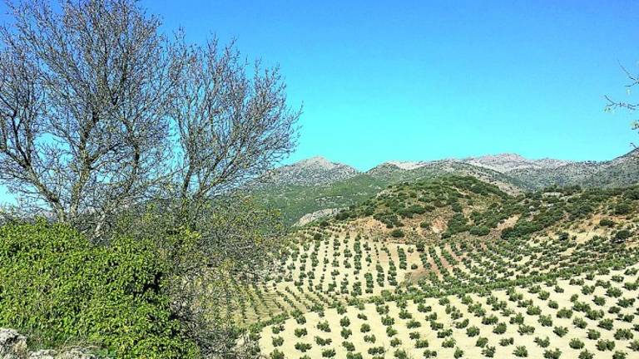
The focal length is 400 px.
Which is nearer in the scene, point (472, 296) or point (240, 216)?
point (240, 216)

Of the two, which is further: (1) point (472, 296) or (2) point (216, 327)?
(1) point (472, 296)

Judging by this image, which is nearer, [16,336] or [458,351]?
[16,336]

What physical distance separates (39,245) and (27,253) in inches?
12.9

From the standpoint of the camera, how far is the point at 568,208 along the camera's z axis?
5238 cm

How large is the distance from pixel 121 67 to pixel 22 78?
281 cm

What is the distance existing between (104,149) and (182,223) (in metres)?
3.59

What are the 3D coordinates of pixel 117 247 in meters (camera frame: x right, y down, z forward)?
(-5.03, 1.69, 10.00)

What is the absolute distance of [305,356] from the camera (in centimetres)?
1881

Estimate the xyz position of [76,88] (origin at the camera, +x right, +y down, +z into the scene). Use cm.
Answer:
(-773, -290, 1280)

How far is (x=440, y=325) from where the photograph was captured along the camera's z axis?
20.9m

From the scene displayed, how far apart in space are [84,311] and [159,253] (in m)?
2.98

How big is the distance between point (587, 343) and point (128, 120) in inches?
812

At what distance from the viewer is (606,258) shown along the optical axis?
34688mm

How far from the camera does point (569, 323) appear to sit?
19.5m

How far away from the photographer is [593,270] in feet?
88.6

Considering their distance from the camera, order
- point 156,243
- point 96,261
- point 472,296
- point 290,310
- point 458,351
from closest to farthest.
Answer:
point 96,261, point 156,243, point 458,351, point 472,296, point 290,310

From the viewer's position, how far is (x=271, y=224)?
45.8ft

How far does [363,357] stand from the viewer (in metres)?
18.7

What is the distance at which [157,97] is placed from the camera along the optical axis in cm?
1371

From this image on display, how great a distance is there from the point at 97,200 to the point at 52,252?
3.18 m

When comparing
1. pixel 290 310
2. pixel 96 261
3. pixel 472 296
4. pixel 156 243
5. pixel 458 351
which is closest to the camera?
pixel 96 261

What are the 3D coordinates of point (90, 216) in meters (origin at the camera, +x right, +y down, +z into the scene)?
(-7.50, 1.21, 13.13)
